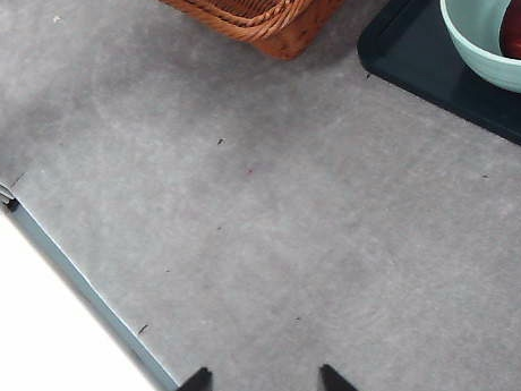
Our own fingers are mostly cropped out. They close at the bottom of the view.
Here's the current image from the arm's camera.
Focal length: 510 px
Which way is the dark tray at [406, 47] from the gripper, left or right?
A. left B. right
B.

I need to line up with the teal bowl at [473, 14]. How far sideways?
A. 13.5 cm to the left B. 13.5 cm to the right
B.

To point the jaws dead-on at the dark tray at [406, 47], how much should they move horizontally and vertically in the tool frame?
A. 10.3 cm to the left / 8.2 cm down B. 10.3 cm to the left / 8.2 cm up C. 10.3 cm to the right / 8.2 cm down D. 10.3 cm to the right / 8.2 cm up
D.

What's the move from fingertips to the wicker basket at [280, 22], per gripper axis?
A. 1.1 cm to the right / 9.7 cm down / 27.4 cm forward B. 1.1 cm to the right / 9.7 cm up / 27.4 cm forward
B.

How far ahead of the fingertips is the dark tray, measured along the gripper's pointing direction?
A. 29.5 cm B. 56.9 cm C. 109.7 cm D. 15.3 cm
A.

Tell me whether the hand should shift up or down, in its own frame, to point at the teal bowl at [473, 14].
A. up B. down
A.

